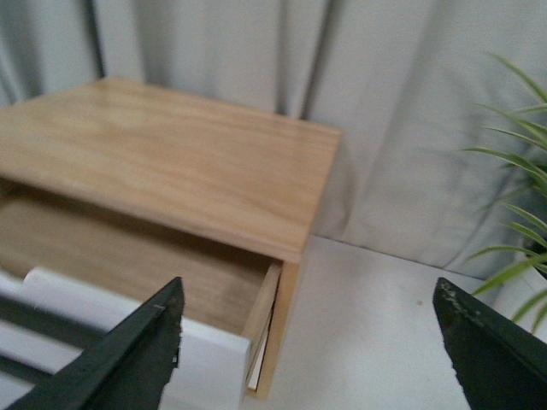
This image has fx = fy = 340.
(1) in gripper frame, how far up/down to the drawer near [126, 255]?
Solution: It's 5.2 inches down.
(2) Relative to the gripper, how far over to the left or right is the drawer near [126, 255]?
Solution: Close to 5.9 inches left.
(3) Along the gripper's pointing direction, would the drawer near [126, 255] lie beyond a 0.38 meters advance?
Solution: no
